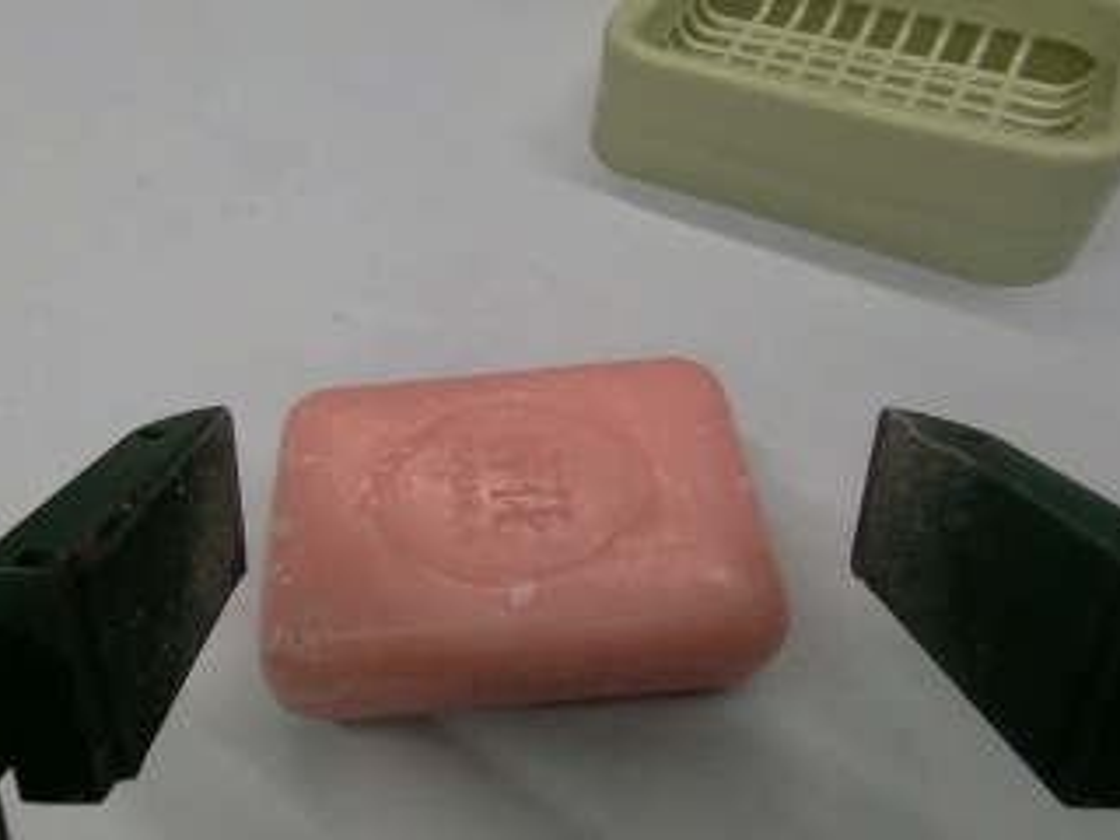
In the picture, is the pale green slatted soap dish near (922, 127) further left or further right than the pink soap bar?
right
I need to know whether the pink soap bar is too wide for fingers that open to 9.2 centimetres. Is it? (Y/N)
N
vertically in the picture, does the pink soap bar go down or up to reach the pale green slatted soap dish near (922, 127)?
up
